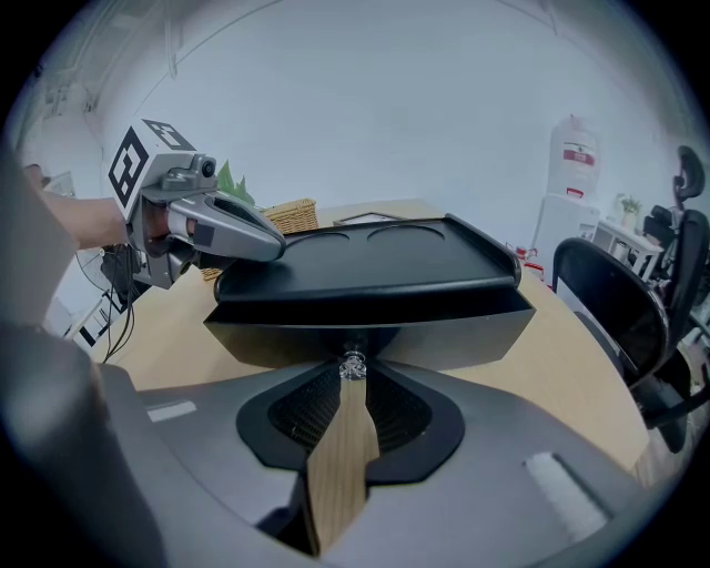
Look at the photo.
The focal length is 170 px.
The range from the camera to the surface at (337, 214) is sixty-five centimetres.
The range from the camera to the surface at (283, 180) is seventy-seven centimetres.
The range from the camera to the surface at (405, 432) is six centimetres.
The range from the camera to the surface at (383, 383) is eight centimetres.
